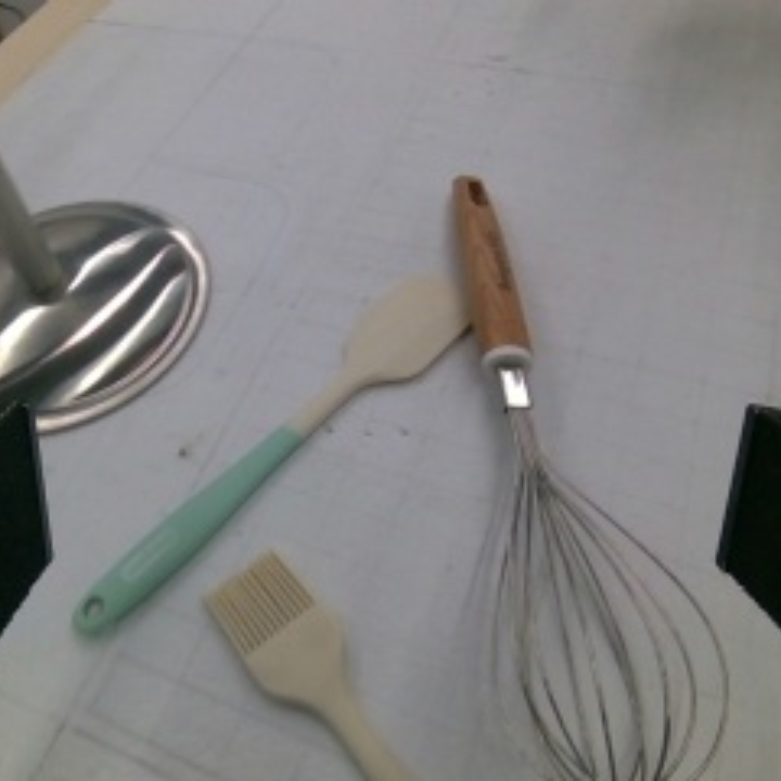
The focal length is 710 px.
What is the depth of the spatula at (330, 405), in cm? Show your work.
Real size ≈ 20.0 cm
Endpoints: (109, 627), (452, 284)
Size in pixels = √((452 − 109)² + (627 − 284)²) = 485 px
Depth = focal length × real size ÷ size in pixels = 710 × 20.0 ÷ 485 = 29.3 cm
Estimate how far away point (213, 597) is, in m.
0.25
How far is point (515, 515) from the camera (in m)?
0.25
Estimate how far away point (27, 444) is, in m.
0.09
